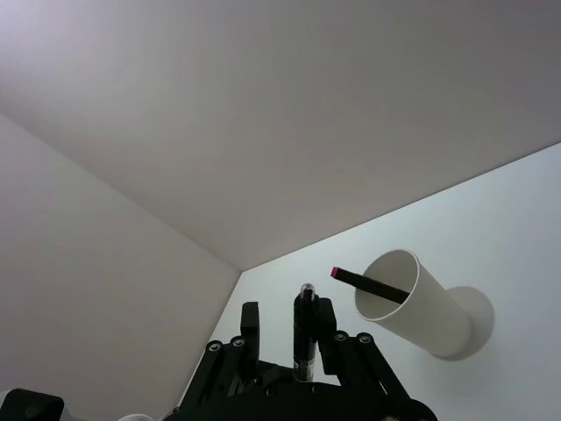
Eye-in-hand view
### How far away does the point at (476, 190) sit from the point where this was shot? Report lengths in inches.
20.1

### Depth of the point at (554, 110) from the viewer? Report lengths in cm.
41.7

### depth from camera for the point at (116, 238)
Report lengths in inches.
36.4

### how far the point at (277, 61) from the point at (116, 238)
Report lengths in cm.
67.7

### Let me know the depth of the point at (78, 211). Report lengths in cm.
89.5

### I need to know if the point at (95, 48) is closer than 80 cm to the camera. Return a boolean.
true

